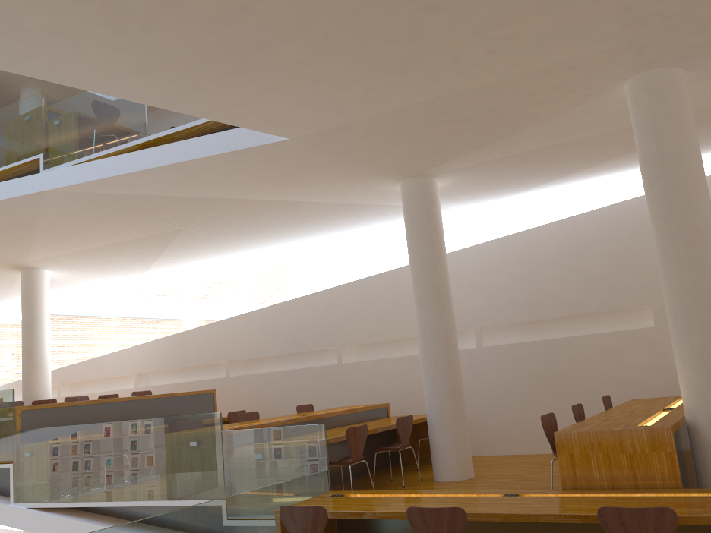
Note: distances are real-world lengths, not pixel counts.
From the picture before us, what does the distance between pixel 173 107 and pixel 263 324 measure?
621 cm

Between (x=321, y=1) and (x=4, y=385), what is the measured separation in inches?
526

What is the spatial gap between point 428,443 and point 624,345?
8.79 feet

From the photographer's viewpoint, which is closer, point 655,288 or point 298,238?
point 655,288

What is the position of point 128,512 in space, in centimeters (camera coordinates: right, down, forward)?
(-230, 250, 686)

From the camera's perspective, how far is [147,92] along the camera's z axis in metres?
4.62

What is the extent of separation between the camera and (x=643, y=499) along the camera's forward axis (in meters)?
4.05

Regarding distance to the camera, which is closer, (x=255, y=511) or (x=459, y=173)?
(x=255, y=511)

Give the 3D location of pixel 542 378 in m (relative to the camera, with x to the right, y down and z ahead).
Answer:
(2.34, 1.40, 8.41)

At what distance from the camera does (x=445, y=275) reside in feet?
24.1

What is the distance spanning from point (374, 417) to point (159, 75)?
5.43 meters

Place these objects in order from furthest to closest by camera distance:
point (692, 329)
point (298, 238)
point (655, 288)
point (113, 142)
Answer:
point (298, 238) > point (655, 288) > point (113, 142) > point (692, 329)

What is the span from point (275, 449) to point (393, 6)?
3812mm

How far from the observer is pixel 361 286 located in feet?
32.5

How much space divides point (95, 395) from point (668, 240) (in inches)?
432

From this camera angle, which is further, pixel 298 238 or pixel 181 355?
pixel 181 355

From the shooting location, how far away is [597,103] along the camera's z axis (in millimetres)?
5636

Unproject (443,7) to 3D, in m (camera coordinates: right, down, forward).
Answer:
(0.51, -1.50, 3.89)

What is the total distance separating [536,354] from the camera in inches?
334

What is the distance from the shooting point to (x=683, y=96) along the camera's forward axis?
4963mm

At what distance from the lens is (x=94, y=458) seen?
6.83m

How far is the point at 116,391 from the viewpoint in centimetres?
1244

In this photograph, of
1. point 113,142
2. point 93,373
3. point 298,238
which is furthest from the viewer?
point 93,373
